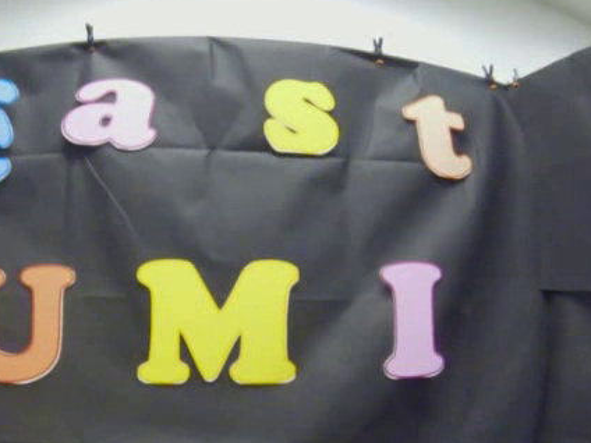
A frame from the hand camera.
**the depth at point (34, 117)?**
I'd say 37.4 inches.

**Find the distance between point (434, 68) and the camera.**
It's about 53.4 inches away.

**How far does point (140, 255) lie from the point of view of this shot?**
About 35.6 inches.

**What's the as-the-crow-flies distance from point (243, 202) to point (434, 68)?**
Somewhere around 35.1 inches.

**Distance of point (293, 400) from camera < 20 inches? Reply YES or NO.**
NO.

**Out of point (411, 185) and point (243, 202), which is closer in?**
Point (243, 202).

**the camera and point (195, 28) more than 30 inches apart? Reply YES or NO.**
YES.

